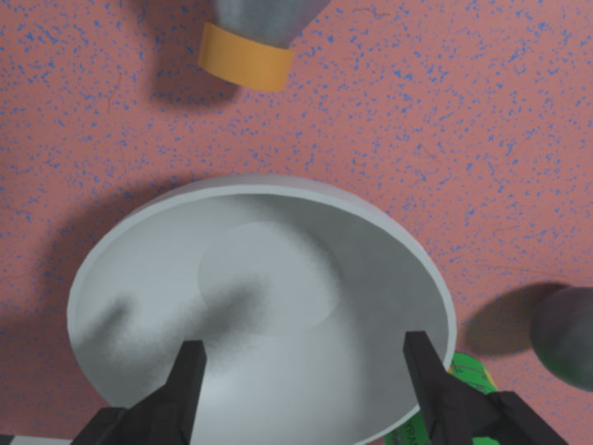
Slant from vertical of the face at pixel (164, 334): 48°
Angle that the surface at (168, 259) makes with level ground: 36°
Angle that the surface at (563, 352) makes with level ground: 62°
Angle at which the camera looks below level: 60°
